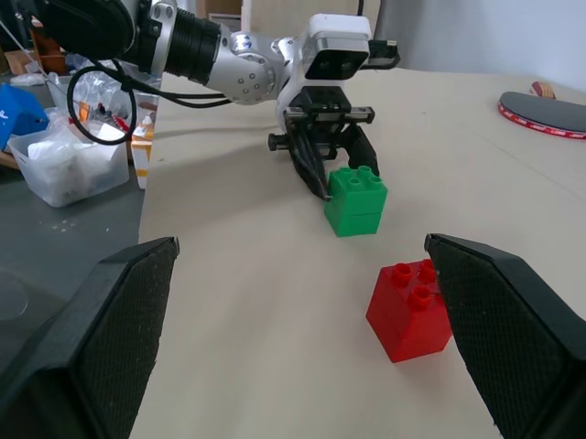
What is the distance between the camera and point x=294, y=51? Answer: approx. 32.8 cm
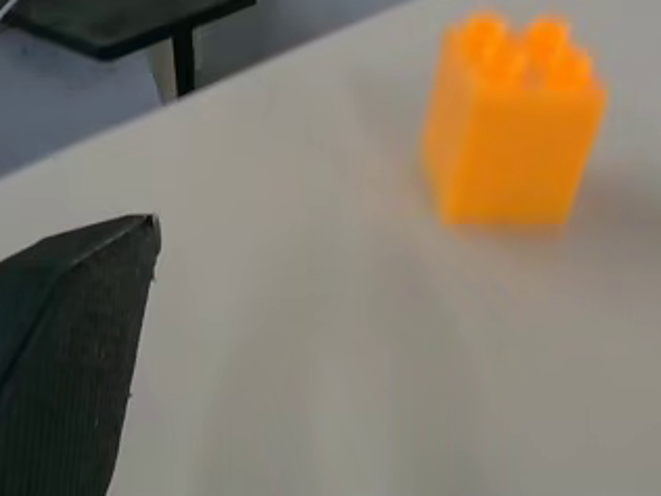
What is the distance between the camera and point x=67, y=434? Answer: approx. 7.4 cm
